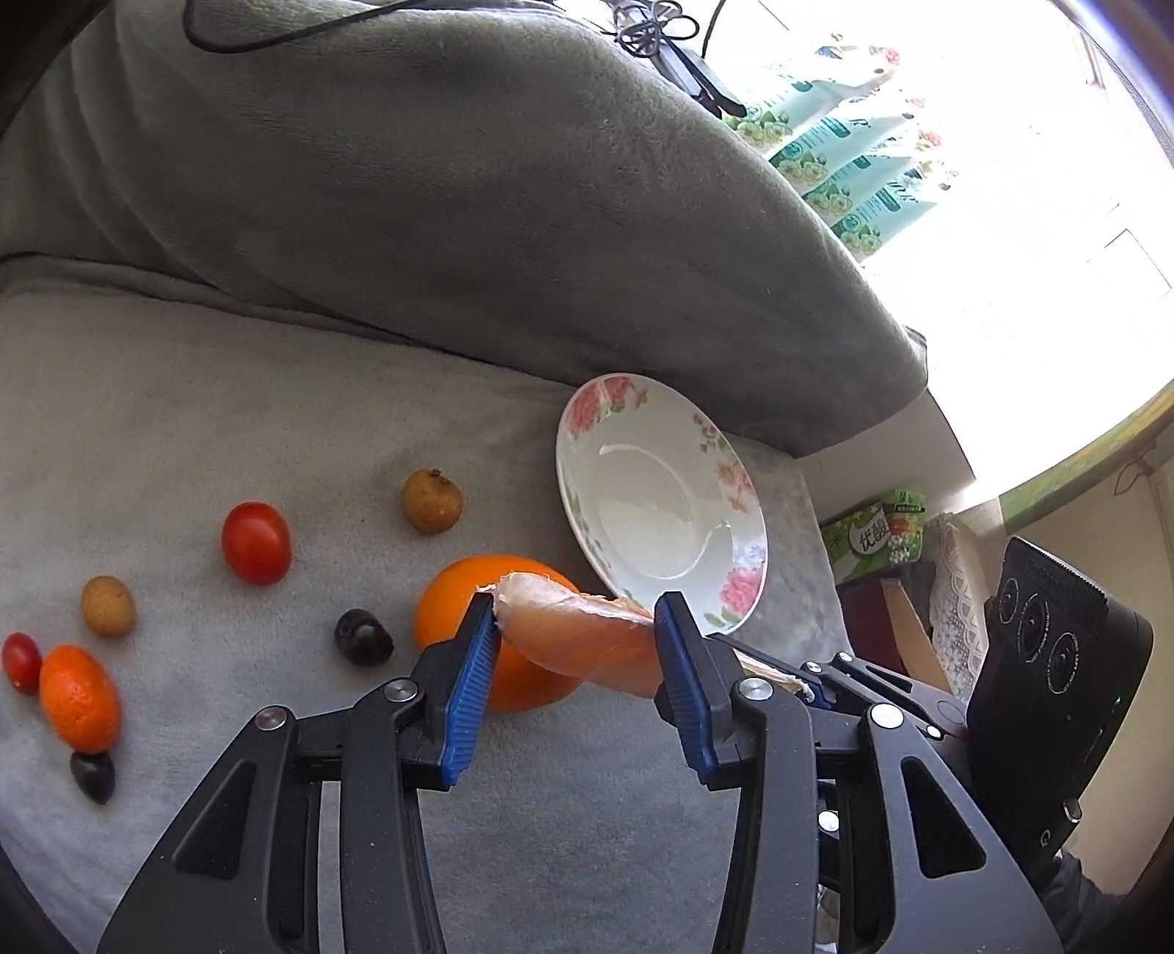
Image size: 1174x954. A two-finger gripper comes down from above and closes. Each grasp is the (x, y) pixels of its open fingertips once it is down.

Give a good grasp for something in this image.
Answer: [[324, 671], [395, 612]]

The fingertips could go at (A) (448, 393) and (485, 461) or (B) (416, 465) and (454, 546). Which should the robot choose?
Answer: B

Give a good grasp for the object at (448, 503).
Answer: [[382, 476], [470, 539]]

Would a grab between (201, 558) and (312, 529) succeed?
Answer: Yes

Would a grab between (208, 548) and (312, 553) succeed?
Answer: Yes

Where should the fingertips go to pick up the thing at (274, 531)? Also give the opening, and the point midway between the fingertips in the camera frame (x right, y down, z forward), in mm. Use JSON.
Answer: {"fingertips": [[204, 568], [313, 535]], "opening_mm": 52, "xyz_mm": [-132, 26, 151]}

